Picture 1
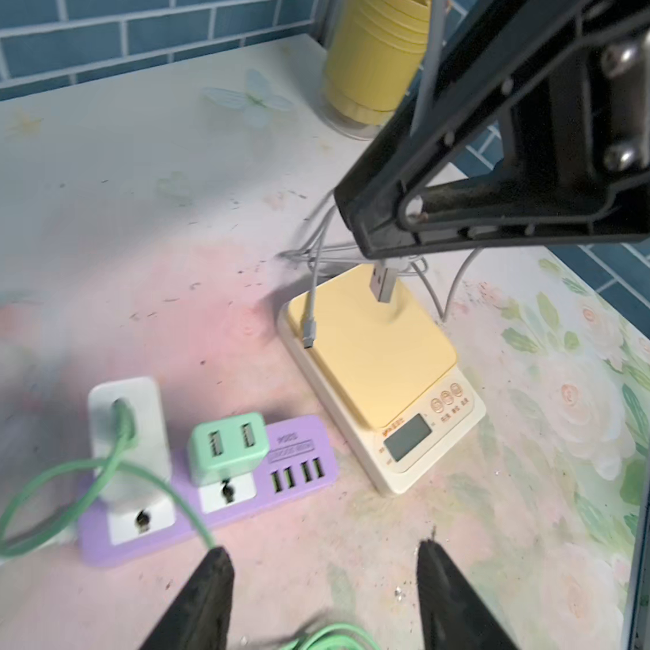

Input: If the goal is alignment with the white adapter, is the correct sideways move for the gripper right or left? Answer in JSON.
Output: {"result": "left"}
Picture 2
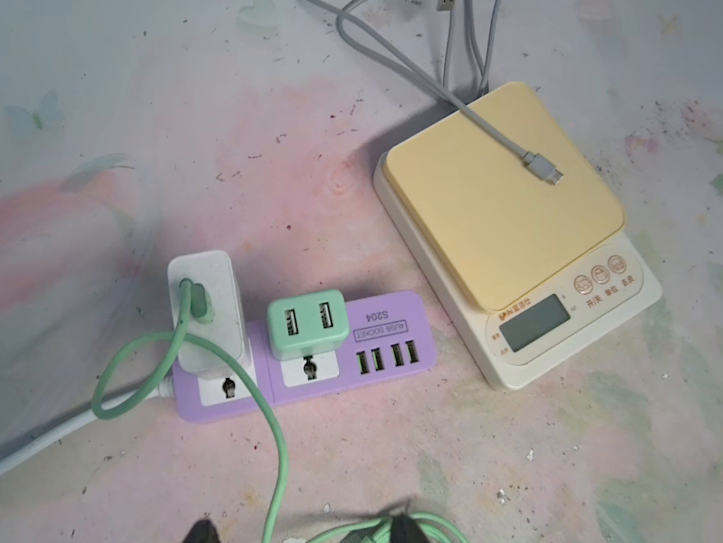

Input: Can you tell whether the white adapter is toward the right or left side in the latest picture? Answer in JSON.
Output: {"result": "left"}
